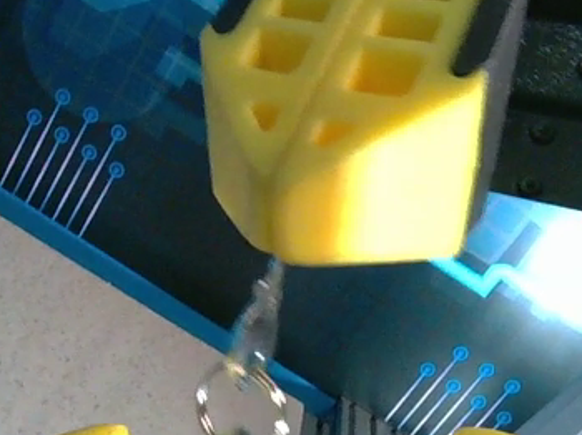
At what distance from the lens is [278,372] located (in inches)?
30.16

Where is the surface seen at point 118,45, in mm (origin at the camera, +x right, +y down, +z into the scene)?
(-186, -186, 698)

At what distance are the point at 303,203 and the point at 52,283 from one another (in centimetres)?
60.2

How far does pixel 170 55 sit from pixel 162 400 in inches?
14.08

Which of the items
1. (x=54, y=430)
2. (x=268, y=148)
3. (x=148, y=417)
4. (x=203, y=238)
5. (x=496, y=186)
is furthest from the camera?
(x=203, y=238)

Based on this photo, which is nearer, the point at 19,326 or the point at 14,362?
the point at 14,362

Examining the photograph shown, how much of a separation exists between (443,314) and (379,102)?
67.5cm

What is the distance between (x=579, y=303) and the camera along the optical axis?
2.389 feet

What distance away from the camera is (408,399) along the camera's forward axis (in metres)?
0.773

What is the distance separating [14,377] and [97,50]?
1.196 ft

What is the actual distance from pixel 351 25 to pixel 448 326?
2.218 ft

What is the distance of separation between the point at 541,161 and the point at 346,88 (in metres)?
0.072

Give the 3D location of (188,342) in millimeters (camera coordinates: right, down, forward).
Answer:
(-110, 135, 694)

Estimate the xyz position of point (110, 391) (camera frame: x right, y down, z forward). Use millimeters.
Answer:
(-158, 152, 562)

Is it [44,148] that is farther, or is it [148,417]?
[44,148]

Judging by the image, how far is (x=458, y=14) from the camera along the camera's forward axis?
0.356 feet

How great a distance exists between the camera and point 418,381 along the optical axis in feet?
2.516

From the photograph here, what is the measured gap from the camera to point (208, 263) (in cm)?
75.4

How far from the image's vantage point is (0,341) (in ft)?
1.757

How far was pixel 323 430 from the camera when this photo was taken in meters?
0.706

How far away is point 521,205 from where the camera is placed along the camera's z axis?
2.296 ft

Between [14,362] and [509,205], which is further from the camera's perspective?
[509,205]

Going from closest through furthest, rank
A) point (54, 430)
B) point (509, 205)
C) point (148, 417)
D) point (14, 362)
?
point (54, 430) → point (14, 362) → point (148, 417) → point (509, 205)
